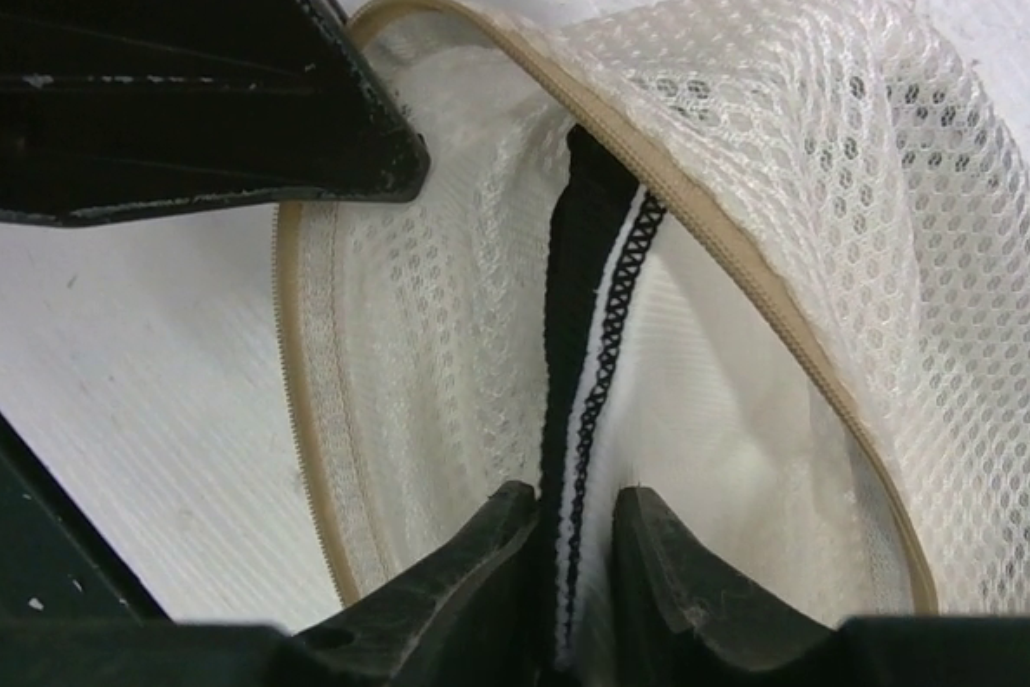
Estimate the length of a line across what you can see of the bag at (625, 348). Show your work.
Real size ≈ 17.2 cm
Edges: (311, 496), (1021, 164)
Size in the image = √((1021 − 311)² + (496 − 164)²) = 784 px
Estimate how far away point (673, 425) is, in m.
0.141
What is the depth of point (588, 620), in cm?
11.3
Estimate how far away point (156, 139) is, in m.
0.121
